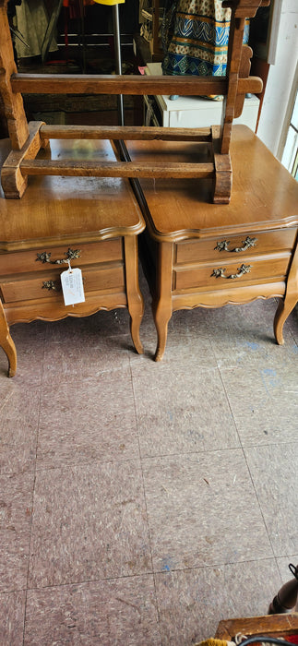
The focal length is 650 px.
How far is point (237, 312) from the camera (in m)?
2.563
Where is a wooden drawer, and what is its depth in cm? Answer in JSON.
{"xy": [232, 269], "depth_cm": 211.1}
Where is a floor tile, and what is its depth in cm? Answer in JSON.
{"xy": [94, 614], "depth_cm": 172.7}
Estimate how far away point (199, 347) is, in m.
2.407
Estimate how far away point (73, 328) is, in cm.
249.1
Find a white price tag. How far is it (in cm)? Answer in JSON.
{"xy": [72, 286], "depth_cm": 202.4}
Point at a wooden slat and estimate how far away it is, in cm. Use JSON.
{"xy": [126, 85], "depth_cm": 194.5}
